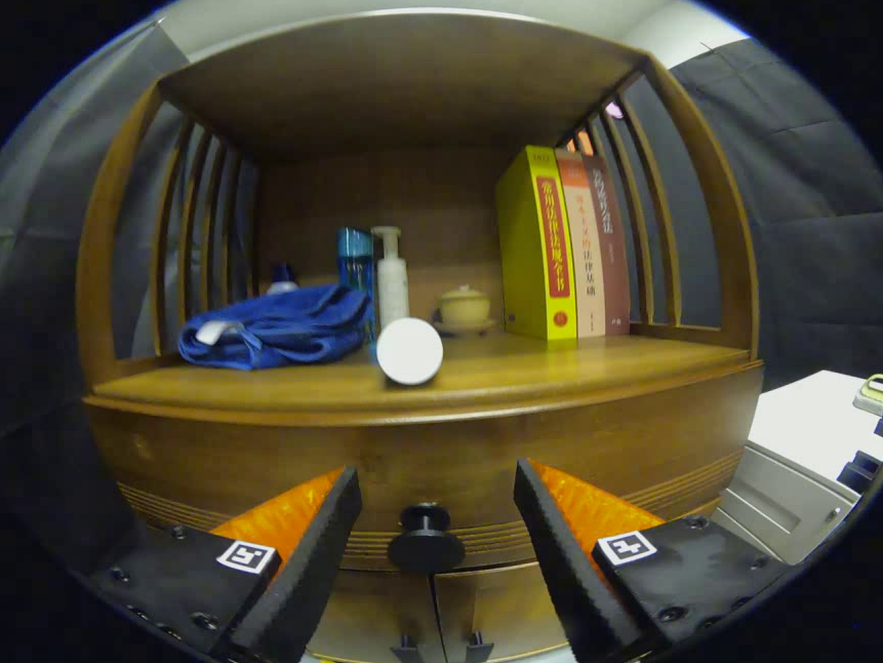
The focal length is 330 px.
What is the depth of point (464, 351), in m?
0.337
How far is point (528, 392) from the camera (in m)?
0.189
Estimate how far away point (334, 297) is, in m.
0.357
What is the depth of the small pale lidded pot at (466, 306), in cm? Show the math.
Actual size ≈ 8.5 cm
Edges: (432, 313), (491, 308)
Apparent size = √((491 − 432)² + (313 − 308)²) = 59 px
Distance from the camera = focal length × actual size ÷ apparent size = 330 × 8.5 ÷ 59 = 47.5 cm
